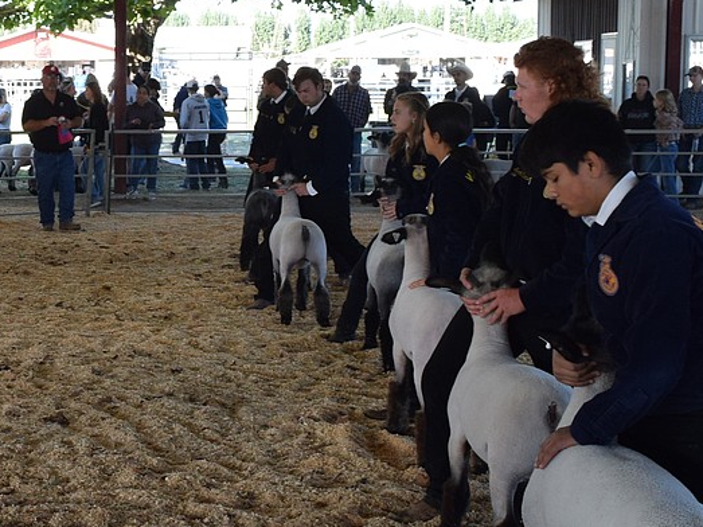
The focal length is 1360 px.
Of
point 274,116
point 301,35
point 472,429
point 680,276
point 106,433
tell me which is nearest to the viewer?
point 680,276

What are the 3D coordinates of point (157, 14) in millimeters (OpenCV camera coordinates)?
(-3320, -4281, 23175)

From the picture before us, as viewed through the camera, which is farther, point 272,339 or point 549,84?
point 272,339

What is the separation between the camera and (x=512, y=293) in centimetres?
406

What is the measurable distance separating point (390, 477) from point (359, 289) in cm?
245

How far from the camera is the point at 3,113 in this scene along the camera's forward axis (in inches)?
946

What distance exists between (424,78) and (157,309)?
32.8 meters

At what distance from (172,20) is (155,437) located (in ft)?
197

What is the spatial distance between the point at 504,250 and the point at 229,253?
7.84 m

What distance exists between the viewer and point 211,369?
284 inches

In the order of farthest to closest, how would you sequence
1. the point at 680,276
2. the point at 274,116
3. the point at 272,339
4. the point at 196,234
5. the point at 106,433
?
the point at 196,234
the point at 274,116
the point at 272,339
the point at 106,433
the point at 680,276

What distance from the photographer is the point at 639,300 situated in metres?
2.92

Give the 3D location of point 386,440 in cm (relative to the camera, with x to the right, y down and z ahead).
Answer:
(15, 75, 583)

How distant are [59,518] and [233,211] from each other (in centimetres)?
1179

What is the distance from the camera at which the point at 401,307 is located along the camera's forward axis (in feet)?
17.7

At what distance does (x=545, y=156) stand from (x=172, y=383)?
4026 mm

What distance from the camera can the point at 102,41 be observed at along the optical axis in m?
42.1

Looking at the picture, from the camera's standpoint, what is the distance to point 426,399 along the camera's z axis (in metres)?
4.81

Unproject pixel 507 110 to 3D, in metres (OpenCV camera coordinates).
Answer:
(2.08, -2.05, 18.52)

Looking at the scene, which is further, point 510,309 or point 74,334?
point 74,334

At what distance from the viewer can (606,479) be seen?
116 inches

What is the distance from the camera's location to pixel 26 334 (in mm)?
8036

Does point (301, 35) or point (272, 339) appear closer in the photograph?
point (272, 339)
